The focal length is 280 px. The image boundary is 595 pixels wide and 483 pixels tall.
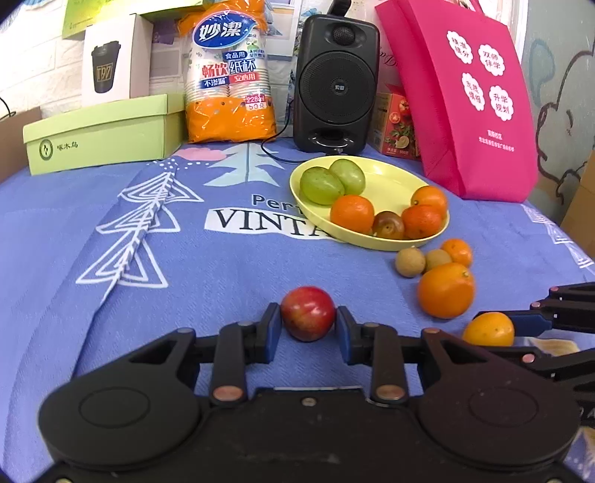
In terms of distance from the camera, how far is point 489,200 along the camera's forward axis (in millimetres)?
419

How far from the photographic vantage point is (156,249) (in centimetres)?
21.6

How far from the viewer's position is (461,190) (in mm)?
382

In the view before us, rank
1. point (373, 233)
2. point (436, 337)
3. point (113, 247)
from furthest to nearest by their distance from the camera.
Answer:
point (373, 233)
point (113, 247)
point (436, 337)

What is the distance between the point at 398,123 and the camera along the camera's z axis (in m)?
0.458

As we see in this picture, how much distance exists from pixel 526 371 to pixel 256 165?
0.381 meters

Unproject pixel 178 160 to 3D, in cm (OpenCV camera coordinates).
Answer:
(-18.8, -12.7, 36.7)

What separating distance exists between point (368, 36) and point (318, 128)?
188mm

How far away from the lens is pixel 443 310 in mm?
182

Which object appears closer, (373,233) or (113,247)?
(113,247)

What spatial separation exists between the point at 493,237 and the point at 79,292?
45.7 centimetres

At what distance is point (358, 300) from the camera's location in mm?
204

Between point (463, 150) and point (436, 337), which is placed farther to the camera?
point (463, 150)

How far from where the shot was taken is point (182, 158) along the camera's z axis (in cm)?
37.5

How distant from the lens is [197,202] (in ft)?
0.938

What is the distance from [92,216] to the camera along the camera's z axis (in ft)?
0.776

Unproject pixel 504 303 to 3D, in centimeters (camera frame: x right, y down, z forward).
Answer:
(19.3, 5.5, 21.8)

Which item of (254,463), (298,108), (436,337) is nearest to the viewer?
(254,463)

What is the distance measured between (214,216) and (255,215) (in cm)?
4.1

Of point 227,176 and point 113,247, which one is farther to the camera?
point 227,176

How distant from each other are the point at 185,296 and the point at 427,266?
199 mm

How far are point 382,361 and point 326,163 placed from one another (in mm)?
344

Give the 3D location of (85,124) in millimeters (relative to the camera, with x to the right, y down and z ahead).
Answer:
(-340, -188, 297)
